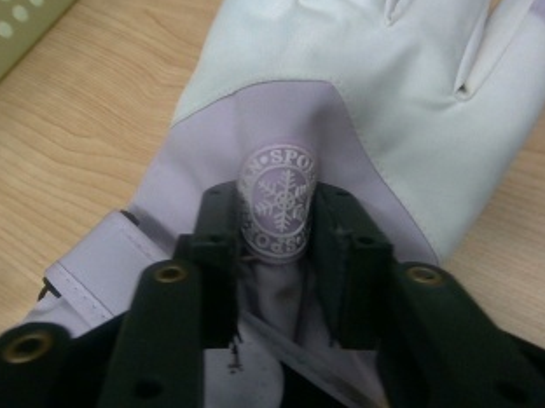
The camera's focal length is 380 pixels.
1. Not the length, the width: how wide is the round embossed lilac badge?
approximately 0.016 m
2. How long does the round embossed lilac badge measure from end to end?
approximately 0.029 m
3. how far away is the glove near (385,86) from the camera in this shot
approximately 0.100 m
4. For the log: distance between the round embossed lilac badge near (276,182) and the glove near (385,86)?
approximately 0.040 m
